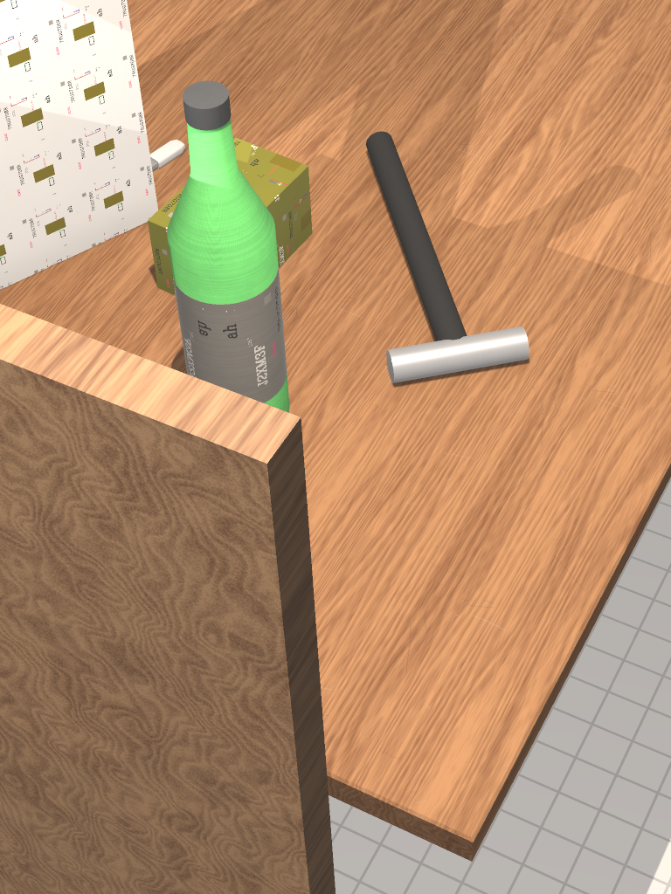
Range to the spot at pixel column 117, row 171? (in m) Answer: Estimated at 1.37 m.
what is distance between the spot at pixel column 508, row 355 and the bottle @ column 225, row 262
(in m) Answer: About 0.28 m apart.
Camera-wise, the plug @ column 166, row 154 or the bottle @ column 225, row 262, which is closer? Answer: The bottle, I think.
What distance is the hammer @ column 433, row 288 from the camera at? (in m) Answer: About 1.32 m.
